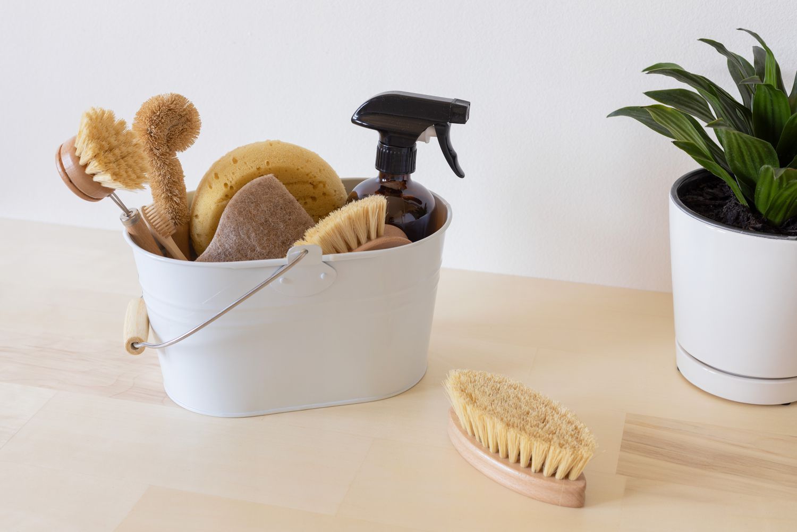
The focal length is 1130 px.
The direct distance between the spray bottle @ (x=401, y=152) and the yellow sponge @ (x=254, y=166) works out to 122 mm.
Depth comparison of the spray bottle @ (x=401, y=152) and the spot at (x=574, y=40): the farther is the spot at (x=574, y=40).
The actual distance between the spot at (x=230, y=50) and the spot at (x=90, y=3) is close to 159 mm.
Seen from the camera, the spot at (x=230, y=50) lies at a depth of 1173 mm.
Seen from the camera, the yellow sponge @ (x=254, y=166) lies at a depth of 933 mm.
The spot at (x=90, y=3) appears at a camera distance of 1188 mm.
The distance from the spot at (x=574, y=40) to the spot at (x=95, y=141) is 478 mm.
